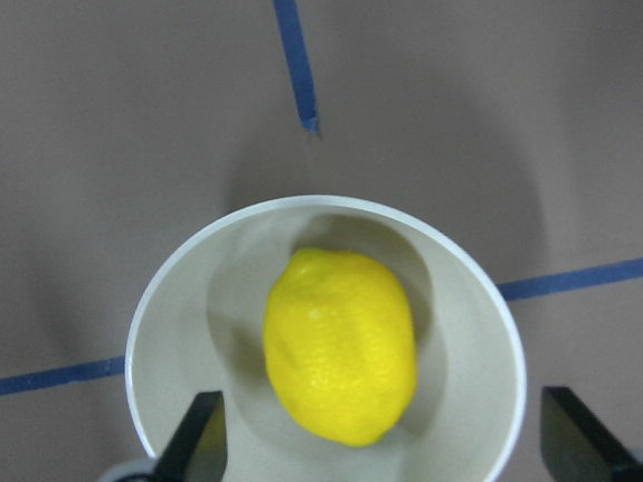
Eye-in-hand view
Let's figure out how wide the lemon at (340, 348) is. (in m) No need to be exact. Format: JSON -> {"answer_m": 0.06}
